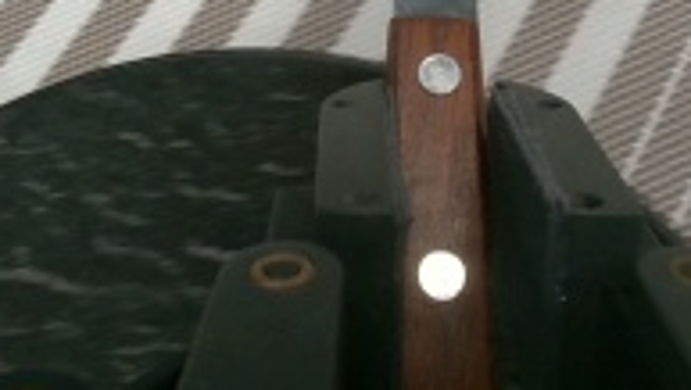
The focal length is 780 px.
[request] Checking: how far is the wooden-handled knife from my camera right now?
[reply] Seen from the camera, the wooden-handled knife lies at a depth of 100 mm.
